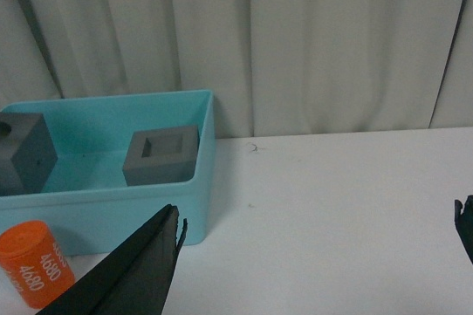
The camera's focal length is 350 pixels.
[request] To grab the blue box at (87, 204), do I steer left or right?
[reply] Left
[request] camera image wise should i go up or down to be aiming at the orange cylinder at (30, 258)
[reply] Down
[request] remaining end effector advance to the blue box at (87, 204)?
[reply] 19.9 centimetres
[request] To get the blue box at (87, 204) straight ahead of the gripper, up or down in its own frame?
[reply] Down
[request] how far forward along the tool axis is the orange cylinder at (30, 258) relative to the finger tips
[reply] 14.1 centimetres
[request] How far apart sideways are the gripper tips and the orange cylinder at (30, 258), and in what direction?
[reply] 23.8 centimetres to the left
